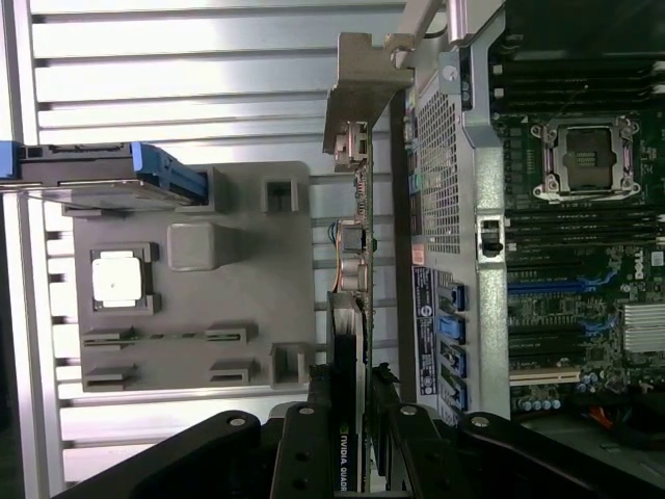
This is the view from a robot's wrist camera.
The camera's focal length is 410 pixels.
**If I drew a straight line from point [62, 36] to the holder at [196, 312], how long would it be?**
28.7 cm

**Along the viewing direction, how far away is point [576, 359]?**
37.9 cm

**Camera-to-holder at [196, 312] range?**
38.1 cm

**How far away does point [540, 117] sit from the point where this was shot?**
37.1 cm

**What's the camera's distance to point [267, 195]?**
34.3 cm

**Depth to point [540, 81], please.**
36.8 cm

